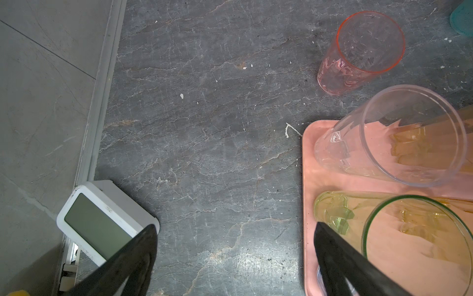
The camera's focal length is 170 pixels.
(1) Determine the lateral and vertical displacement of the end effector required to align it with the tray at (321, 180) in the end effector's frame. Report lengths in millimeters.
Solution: right 141 mm, down 88 mm
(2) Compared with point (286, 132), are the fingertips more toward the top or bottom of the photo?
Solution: bottom
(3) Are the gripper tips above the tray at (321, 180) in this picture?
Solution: no
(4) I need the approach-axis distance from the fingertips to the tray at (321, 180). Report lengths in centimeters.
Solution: 15.2 cm
